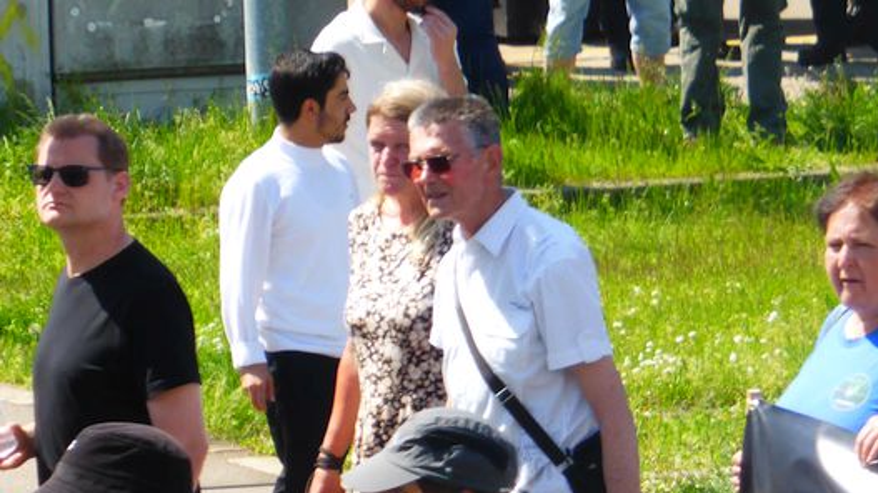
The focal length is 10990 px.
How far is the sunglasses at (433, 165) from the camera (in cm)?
2420.0
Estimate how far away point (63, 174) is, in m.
23.68
